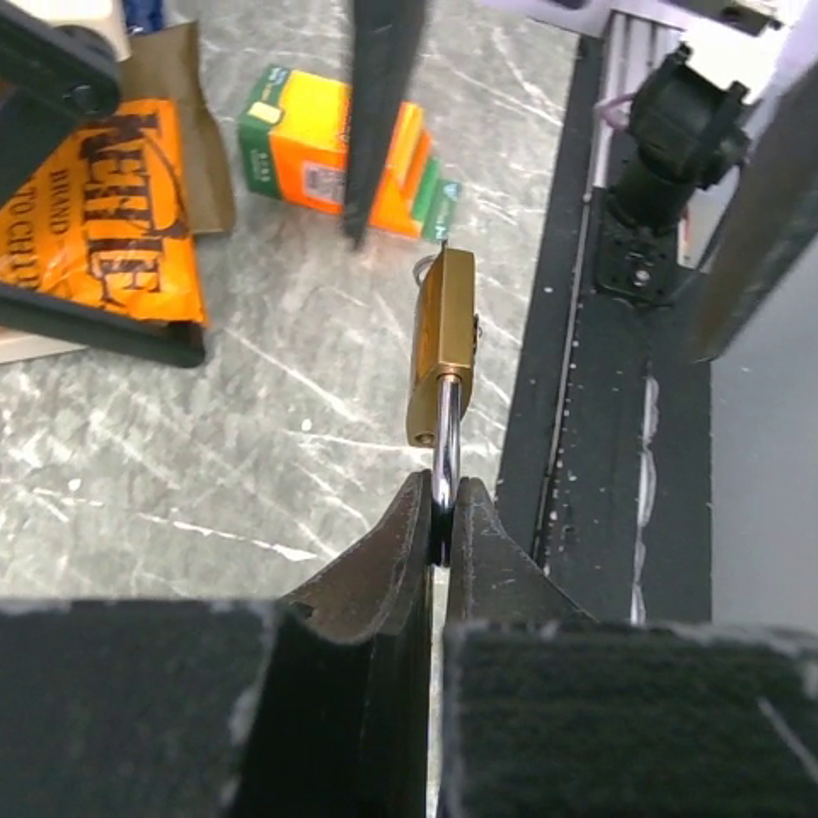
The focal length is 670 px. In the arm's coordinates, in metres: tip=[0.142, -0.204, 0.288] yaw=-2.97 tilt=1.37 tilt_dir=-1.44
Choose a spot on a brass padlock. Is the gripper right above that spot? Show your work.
Brass padlock: pixel (443, 333)
Going straight down, the gripper lands at: (451, 492)
Offset right in the picture ≈ -0.006 m
Offset up in the picture ≈ 0.023 m
Picture right, in the arm's axes = (cos(yaw), sin(yaw)) = (cos(-2.97), sin(-2.97)) = (-0.985, -0.171)
Picture up, in the arm's axes = (-sin(yaw), cos(yaw)) = (0.171, -0.985)
Move = offset right × picture right + offset up × picture up = -0.006 × (-0.985, -0.171) + 0.023 × (0.171, -0.985) = (0.010, -0.022) m
Target = tip + move = (0.142, -0.204) + (0.010, -0.022) = (0.152, -0.226) m
Length of the move = √(0.010² + (-0.022)²) = 0.024 m
Lined up (within 0.02 m)? 0.024 ≥ 0.02, so no
